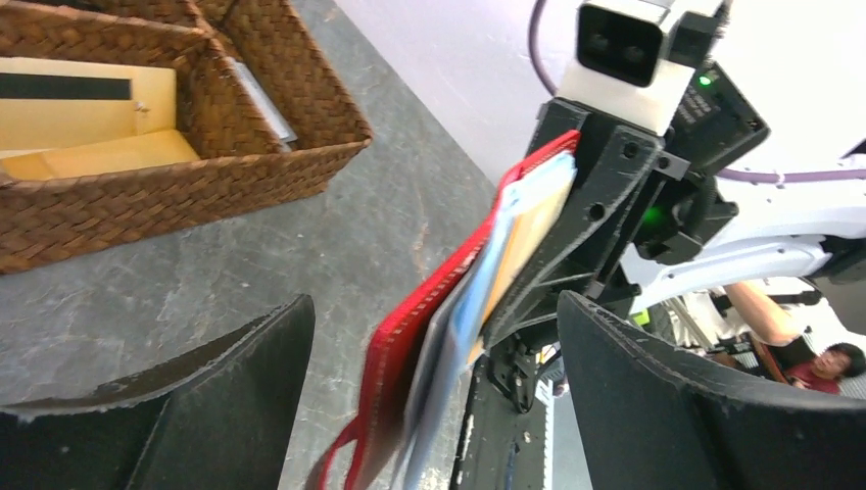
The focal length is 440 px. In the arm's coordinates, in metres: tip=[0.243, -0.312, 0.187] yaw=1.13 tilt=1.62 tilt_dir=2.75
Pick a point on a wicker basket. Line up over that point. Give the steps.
Wicker basket: pixel (67, 216)
Spot straight below the gripper: (434, 301)
Error right in the image ≈ -0.111 m
Error up in the image ≈ 0.058 m
Image right, in the arm's axes = (cos(yaw), sin(yaw)) = (cos(1.13), sin(1.13)) = (0.427, 0.904)
Image up, in the arm's axes = (-sin(yaw), cos(yaw)) = (-0.904, 0.427)
Move = error right * image right + error up * image up = -0.111 * (0.427, 0.904) + 0.058 * (-0.904, 0.427) = (-0.100, -0.076) m
Goal = tip + move = (0.243, -0.312) + (-0.100, -0.076) = (0.143, -0.388) m
Distance to move = sqrt((-0.100)^2 + (-0.076)^2) = 0.126 m
Lined up already (within 0.02 m)? 0.126 >= 0.02, so no
